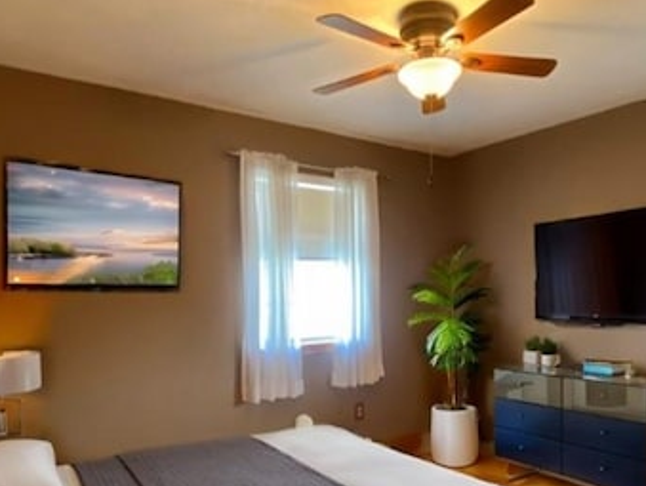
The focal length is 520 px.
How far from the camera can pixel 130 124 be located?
3467mm

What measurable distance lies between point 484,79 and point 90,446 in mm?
3182

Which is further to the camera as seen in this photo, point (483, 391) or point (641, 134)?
point (483, 391)

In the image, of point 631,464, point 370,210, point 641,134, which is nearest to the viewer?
point 631,464

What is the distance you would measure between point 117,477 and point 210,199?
6.12ft

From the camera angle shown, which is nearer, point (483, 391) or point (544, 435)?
point (544, 435)

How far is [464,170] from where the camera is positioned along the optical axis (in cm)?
471

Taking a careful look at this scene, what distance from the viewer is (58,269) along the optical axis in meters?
3.18

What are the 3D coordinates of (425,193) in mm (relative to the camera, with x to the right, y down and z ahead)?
(951, -427, 4628)

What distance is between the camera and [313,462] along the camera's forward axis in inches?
96.8

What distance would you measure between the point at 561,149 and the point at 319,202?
1.89 meters

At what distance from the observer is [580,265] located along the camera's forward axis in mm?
3544

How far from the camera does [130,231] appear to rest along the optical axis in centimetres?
339

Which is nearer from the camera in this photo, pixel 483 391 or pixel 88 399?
pixel 88 399

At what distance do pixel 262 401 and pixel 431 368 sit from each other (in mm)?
1623

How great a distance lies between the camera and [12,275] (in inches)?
121

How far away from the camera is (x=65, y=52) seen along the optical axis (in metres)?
2.99

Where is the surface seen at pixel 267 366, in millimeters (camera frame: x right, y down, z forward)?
(-358, 872, 3608)

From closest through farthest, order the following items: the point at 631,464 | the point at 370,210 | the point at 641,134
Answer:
1. the point at 631,464
2. the point at 641,134
3. the point at 370,210

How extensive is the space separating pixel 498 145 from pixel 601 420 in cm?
239

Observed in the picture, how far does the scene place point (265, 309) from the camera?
3663 mm

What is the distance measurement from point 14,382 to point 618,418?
10.9 feet

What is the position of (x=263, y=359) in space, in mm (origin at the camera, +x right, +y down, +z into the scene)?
(-383, 818, 3611)
